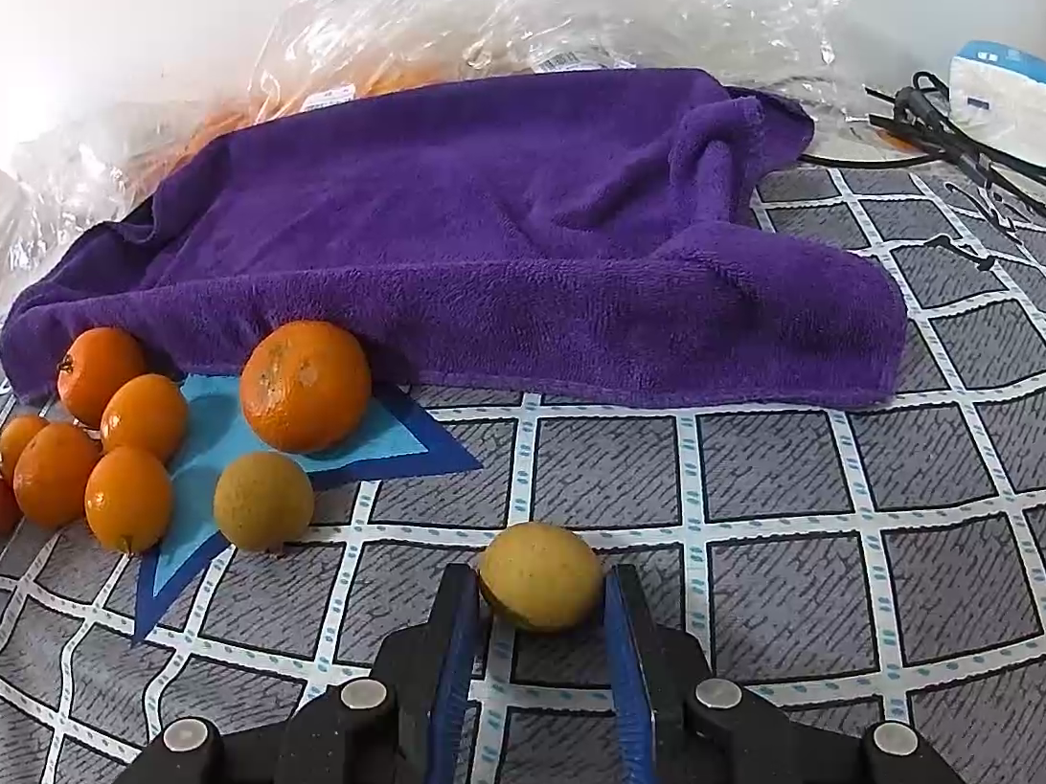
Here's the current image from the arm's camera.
- If the big orange at (307, 374) were pushed sideways until it fit snugly against the dull yellow round fruit at (541, 577), which way would it travel in the photo, right or left?
A. left
B. right
- B. right
- Seen from the camera, does reaching the dull yellow round fruit at (541, 577) from its left put the hand between the big orange at (307, 374) and the dull yellow round fruit at (541, 577)?
A. no
B. yes
- B. yes
